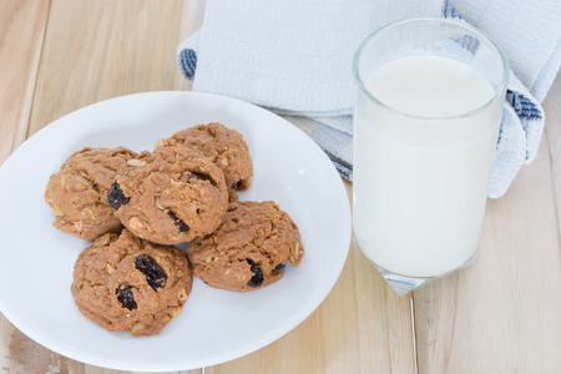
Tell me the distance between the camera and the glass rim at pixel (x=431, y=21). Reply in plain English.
It's 23 in away.
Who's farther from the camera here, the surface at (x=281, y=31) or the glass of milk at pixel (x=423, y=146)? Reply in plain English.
The surface at (x=281, y=31) is more distant.
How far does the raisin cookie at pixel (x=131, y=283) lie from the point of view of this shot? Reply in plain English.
About 23 in from the camera.
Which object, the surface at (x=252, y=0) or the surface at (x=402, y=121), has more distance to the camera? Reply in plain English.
The surface at (x=252, y=0).
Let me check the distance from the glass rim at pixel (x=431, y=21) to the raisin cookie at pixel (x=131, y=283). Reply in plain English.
Close to 8 in.
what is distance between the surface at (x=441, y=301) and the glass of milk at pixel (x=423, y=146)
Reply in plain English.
They're about 5 in apart.
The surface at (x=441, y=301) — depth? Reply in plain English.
24 in, roughly.
